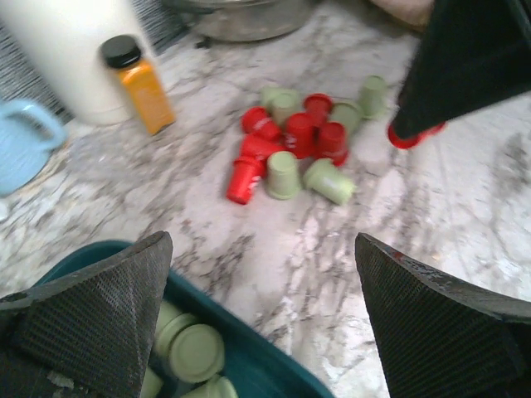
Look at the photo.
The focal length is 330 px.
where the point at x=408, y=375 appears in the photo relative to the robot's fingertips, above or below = below
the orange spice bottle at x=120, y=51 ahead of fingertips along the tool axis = 24.1 centimeters
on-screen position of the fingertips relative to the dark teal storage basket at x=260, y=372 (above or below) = above
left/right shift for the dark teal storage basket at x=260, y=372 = 0.3 centimeters to the right
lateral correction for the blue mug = left
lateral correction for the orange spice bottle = left
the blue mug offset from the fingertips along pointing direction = 19.3 centimeters
